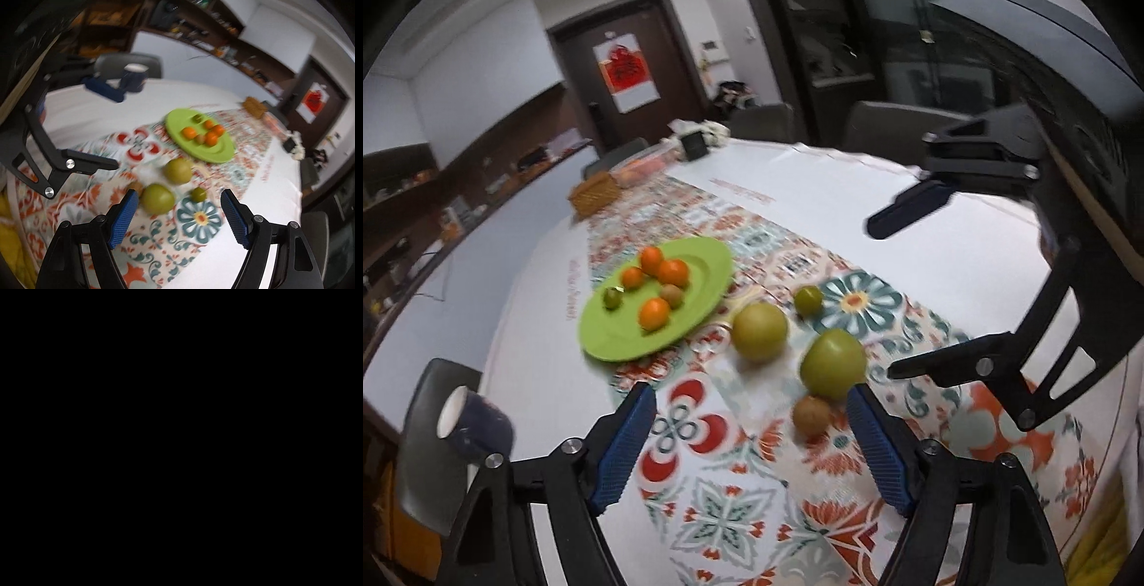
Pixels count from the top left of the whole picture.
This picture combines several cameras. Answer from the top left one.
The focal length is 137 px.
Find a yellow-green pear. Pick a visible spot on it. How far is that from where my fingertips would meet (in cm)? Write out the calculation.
Where the fingertips would meet: at (180, 191), depth ≈ 12.9 cm
Yellow-green pear: at (177, 171), depth ≈ 22.7 cm
Forward = object depth − fingertip depth = 22.7 − 12.9 = 9.8 cm
Right of the fingertips ≈ -0.4 cm
Down from the fingertips ≈ -0.6 cm
Distance = √(forward² + right² + down²) = √(9.8² + (-0.4)² + (-0.6)²) = 9.8 cm
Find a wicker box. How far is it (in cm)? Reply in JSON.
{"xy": [254, 107], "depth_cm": 81.7}
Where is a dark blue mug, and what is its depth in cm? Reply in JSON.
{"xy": [133, 77], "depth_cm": 37.6}
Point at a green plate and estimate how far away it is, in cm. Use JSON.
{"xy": [177, 117], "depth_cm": 39.2}
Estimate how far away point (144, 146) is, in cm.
28.8
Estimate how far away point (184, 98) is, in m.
0.549
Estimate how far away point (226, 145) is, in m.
0.393
